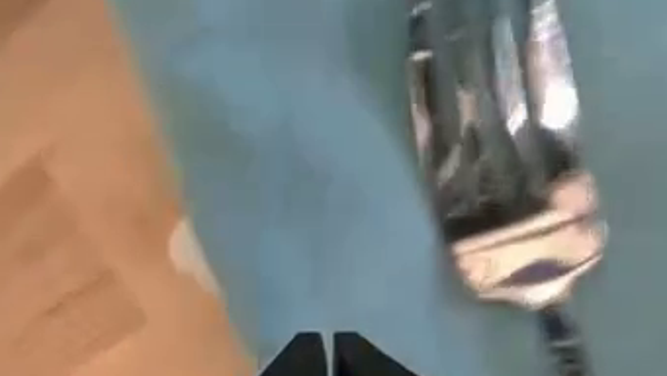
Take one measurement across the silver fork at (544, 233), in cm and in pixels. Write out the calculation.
Real span ≈ 2.9 cm
Edge pixels: (453, 253), (602, 221)
Apparent span = √((602 - 453)² + (253 - 221)²) = 152 px
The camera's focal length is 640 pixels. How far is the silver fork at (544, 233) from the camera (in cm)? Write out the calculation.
Depth = focal length · real span / apparent span = 640 · 2.9 / 152 = 12.2 cm
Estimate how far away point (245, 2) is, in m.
0.123
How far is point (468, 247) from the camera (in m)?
0.124
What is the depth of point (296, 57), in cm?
12.4
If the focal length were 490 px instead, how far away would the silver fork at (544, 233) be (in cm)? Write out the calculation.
Depth = focal length · real span / apparent span = 490 · 2.9 / 152 = 9.3 cm
